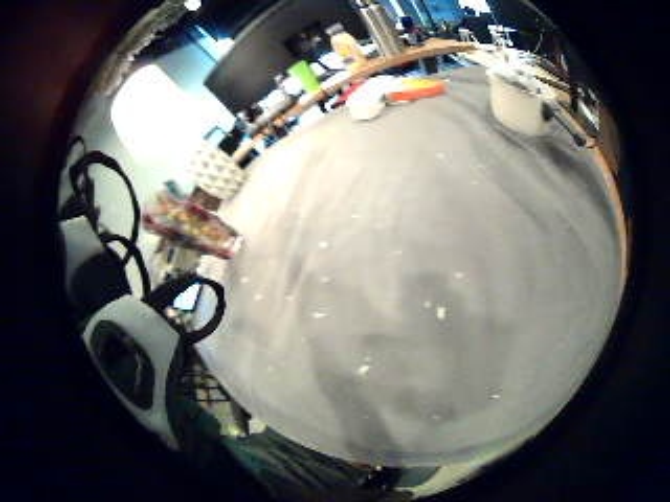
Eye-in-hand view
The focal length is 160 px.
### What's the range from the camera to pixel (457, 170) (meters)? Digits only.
0.157

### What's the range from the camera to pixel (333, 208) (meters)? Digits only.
0.227

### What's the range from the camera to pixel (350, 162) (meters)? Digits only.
0.261

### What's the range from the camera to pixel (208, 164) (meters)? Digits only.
0.413

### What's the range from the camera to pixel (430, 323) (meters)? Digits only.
0.109

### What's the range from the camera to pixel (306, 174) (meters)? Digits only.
0.312

